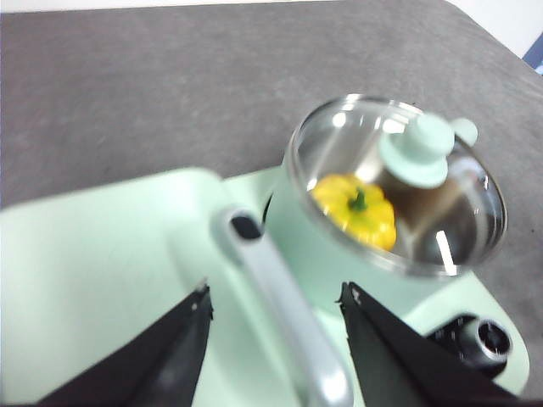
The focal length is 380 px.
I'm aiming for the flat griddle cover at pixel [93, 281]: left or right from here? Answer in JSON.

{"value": "left"}

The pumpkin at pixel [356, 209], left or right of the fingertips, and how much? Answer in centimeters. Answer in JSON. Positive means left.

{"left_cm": -5.9}

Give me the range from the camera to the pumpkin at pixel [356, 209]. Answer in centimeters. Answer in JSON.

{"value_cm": 29.1}

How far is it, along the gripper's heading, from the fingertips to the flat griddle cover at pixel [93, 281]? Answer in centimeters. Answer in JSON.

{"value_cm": 9.4}

